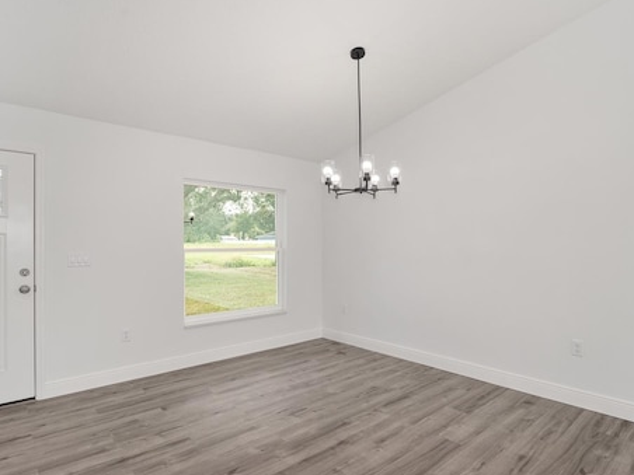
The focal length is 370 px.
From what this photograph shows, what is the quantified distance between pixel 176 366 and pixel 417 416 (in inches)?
106

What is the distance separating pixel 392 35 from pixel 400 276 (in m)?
2.62

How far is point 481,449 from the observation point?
8.02ft

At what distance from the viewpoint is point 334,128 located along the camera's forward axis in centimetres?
466

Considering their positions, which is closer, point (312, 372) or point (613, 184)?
point (613, 184)

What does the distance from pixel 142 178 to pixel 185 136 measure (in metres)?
0.69

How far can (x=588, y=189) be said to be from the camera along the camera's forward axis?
314cm

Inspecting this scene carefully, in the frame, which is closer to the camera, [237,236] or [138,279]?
[138,279]

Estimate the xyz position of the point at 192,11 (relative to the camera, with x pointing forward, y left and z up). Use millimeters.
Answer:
(2753, 857, 1573)

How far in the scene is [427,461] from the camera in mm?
2321

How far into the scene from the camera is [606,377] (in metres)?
2.97

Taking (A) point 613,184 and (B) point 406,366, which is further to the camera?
(B) point 406,366

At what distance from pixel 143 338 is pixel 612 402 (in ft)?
14.5

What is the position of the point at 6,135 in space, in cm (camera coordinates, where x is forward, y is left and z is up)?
(342, 266, 87)

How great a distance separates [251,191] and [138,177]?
1.45 m

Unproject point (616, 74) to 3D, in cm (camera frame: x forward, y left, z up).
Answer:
(301, -247, 133)

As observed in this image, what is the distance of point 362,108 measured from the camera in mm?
4279

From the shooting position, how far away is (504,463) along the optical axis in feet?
7.48

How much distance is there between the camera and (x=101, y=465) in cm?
238

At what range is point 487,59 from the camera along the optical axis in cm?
369

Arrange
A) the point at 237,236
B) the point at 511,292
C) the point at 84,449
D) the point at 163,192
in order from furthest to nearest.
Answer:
the point at 237,236 → the point at 163,192 → the point at 511,292 → the point at 84,449

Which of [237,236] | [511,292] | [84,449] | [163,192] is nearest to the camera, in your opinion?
[84,449]

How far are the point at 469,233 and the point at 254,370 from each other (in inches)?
110
